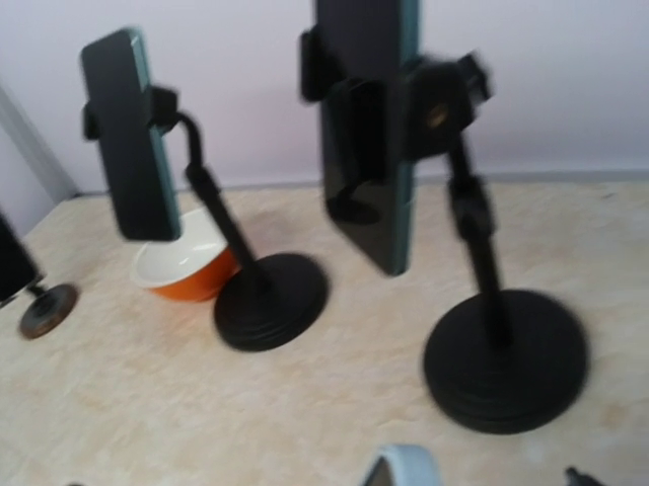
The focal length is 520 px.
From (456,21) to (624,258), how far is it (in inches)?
9.76

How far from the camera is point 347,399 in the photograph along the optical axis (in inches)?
14.22

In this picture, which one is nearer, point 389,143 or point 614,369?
point 389,143

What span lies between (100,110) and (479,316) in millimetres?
302

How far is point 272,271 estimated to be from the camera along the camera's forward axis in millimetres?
481

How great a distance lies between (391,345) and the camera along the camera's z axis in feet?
1.261

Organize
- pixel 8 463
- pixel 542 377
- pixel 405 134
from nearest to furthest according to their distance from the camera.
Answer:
pixel 405 134
pixel 542 377
pixel 8 463

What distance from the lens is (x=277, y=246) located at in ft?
1.777

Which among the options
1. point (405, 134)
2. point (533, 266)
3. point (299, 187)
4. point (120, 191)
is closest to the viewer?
point (405, 134)

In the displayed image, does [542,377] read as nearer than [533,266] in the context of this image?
Yes

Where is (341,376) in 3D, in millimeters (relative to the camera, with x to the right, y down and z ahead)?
(16, 99, 380)

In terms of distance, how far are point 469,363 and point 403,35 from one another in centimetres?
22.7

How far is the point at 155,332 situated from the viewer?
503 millimetres

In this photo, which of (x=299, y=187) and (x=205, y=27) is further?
(x=299, y=187)

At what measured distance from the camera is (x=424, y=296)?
41.2 centimetres

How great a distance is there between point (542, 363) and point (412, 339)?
0.104 metres

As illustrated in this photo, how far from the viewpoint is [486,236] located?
0.241 metres

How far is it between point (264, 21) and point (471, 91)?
36.5 cm

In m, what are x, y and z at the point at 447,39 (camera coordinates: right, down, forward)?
(0.118, -0.187, 0.450)

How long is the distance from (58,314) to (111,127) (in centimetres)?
34.3

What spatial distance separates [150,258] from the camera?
525mm

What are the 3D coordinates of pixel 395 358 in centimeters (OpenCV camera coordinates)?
(5.6, 8.5, 37.4)

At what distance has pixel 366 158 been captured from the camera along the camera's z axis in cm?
21.1
